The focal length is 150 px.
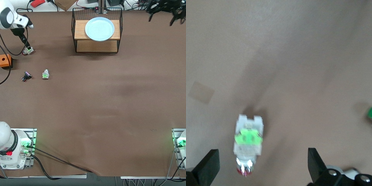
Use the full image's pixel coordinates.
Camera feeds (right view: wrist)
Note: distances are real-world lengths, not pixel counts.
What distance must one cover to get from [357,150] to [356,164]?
0.093 feet

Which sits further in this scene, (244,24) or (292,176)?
(292,176)

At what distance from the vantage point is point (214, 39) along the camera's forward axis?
20.1cm

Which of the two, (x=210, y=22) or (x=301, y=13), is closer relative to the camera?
(x=210, y=22)

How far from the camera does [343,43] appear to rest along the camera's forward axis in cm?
24.2

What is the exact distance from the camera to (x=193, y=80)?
202mm

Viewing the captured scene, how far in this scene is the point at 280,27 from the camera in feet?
0.71

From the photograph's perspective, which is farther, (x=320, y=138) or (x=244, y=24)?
(x=320, y=138)

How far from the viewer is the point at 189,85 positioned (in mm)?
201

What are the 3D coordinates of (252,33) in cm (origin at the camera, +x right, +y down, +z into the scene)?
(-3.7, -8.4, 21.1)

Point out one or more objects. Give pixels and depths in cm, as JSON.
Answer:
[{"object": "red button", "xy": [245, 172], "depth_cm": 20.5}]

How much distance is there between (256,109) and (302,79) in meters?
0.09

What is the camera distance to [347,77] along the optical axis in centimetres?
25.1

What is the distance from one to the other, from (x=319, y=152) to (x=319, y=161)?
14.9 centimetres

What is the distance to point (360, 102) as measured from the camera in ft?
0.86

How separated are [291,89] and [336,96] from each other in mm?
79

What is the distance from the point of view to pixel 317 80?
241 mm

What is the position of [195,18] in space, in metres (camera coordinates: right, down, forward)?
(-0.109, -0.098, 0.193)
